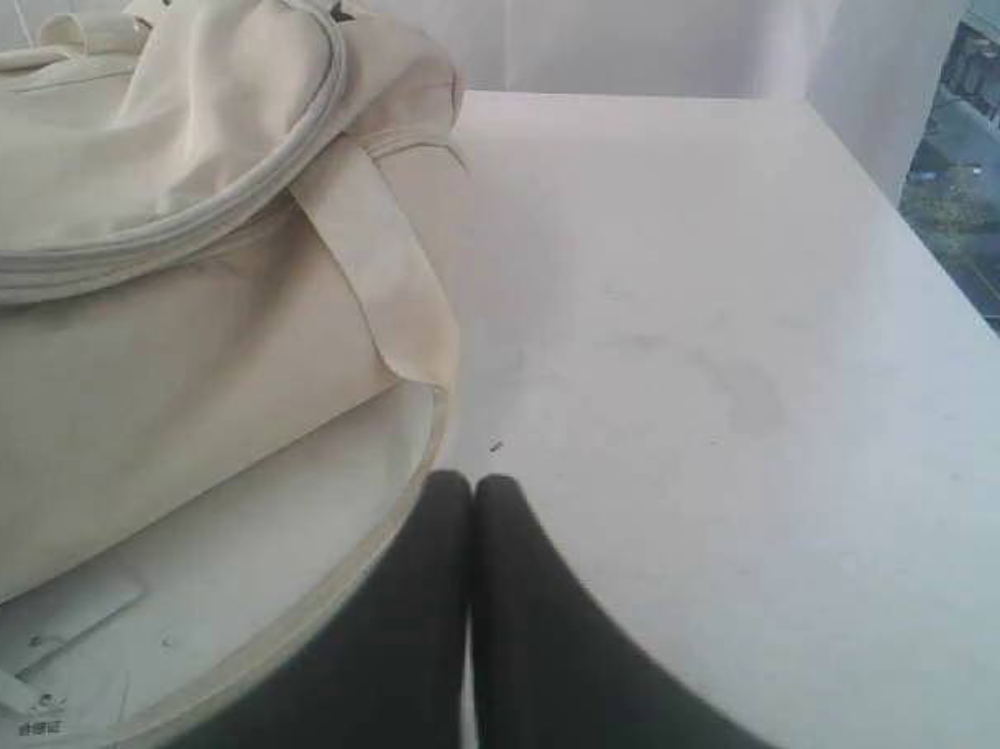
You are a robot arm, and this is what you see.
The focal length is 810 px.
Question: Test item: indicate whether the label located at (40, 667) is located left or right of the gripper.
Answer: left

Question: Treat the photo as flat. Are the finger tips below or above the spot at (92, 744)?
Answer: above

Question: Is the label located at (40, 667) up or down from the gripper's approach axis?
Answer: down

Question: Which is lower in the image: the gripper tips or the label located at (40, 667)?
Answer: the label located at (40, 667)

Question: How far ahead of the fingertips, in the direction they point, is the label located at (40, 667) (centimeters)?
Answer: around 11.7 centimeters

